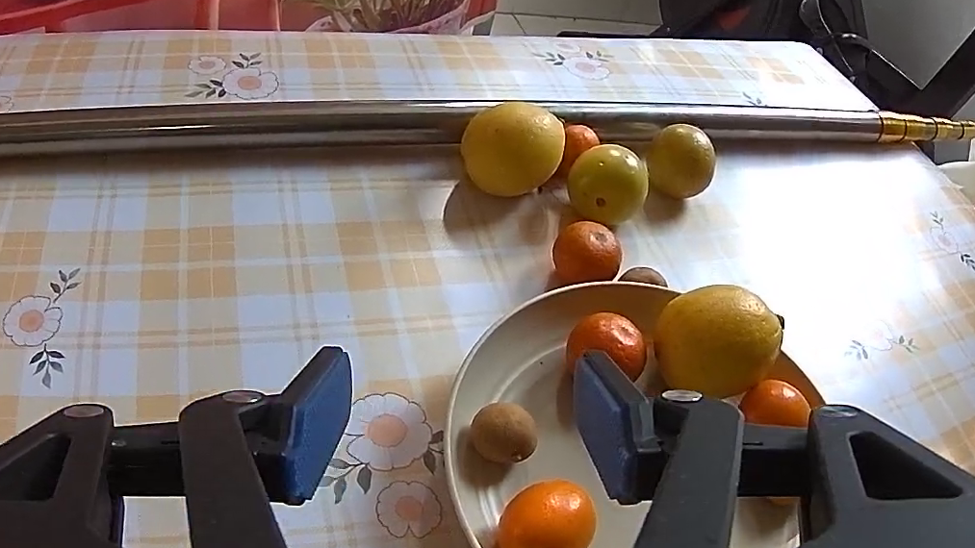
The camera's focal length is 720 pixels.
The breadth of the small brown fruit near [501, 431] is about 3 cm.
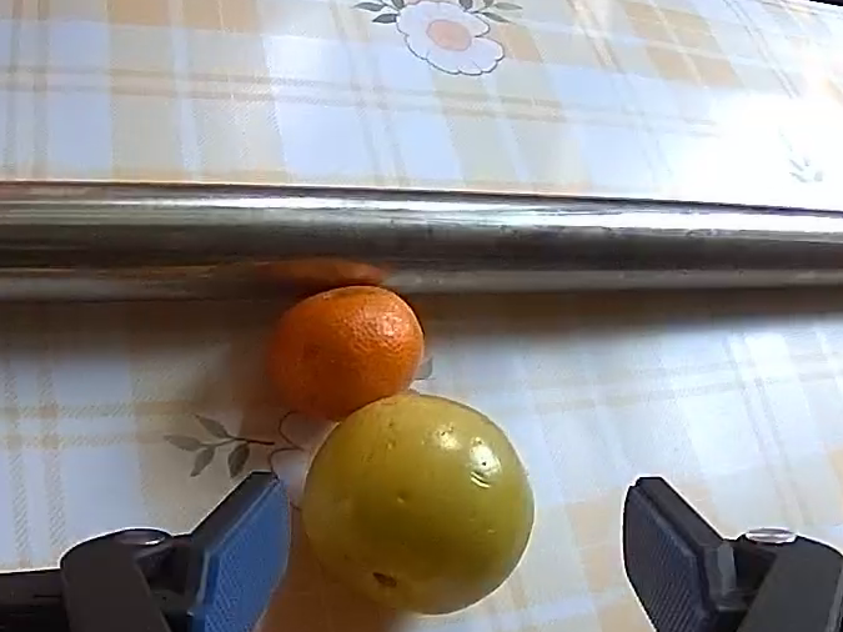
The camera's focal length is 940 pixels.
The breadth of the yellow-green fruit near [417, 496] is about 5 cm.
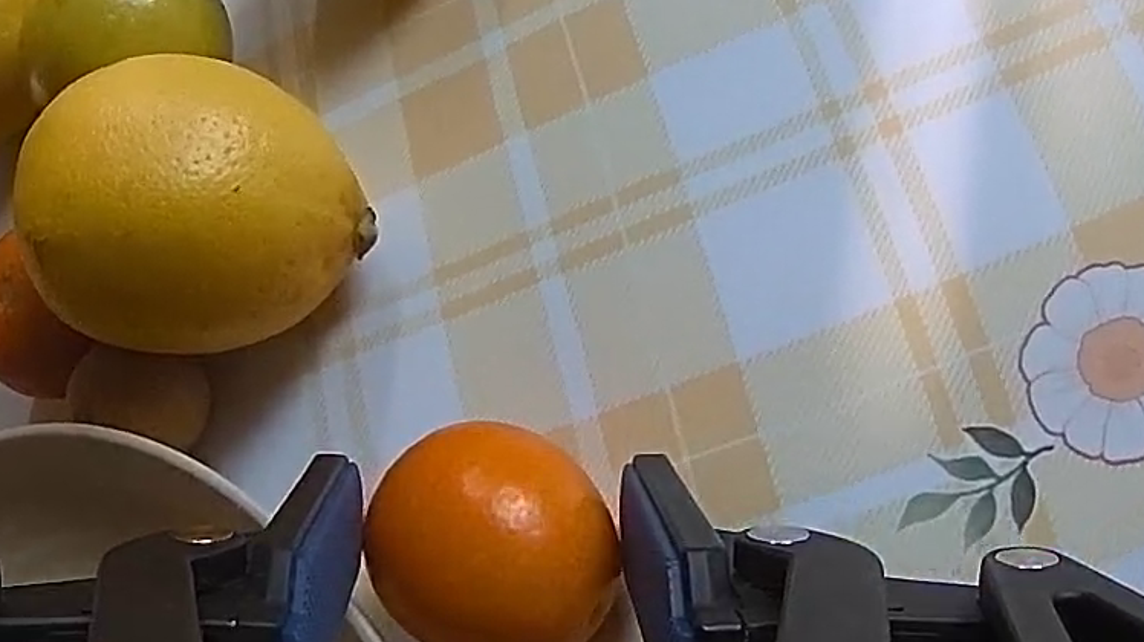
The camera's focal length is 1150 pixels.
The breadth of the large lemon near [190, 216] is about 6 cm.
